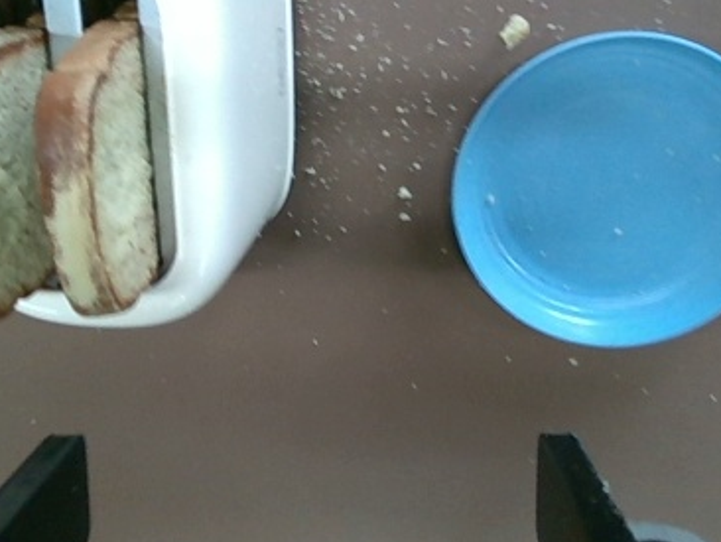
Once the photo is flipped top to bottom, which side of the frame holds the blue plate at pixel (625, 174), left or right?

right

Imagine arms parked at each side of the frame. Which arm, left or right, would need to stretch less to reach the blue plate at pixel (625, 174)?

right

